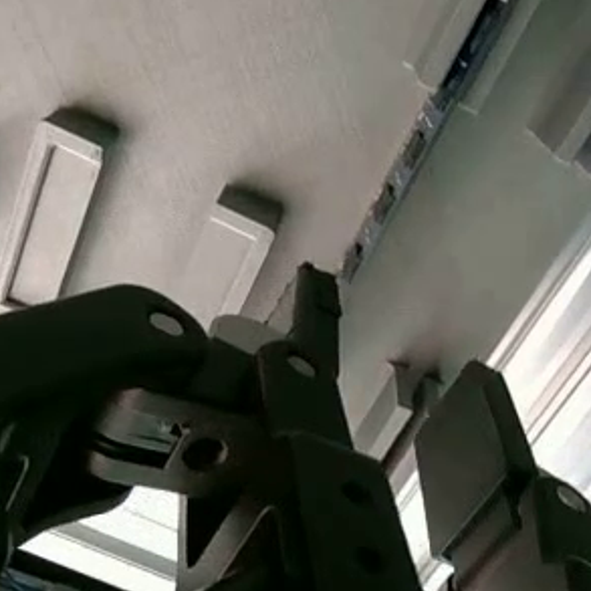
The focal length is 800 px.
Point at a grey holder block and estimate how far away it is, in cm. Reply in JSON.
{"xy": [71, 146], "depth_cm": 20.0}
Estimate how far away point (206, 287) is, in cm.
22.0
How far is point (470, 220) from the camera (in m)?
0.217
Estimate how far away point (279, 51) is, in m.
0.197
